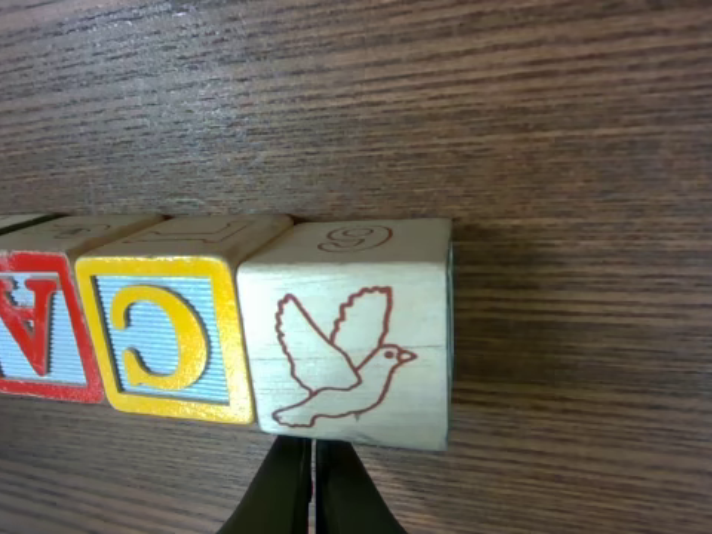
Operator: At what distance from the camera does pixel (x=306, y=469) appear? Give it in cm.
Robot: 7.5 cm
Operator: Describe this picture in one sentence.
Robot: A row of wooden toy blocks sits on a dark wood-grain surface, with one block showing a red outline of a bird and the dark tip of a gripper at the bottom edge.
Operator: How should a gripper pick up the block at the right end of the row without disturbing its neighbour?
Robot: Close gently on the two faces that don't touch the next block, then lift it straight up off the surface.
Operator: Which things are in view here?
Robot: A row of wooden toy blocks, a wood-grain surface and part of a dark gripper.
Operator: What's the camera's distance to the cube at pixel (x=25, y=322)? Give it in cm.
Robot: 8.2 cm
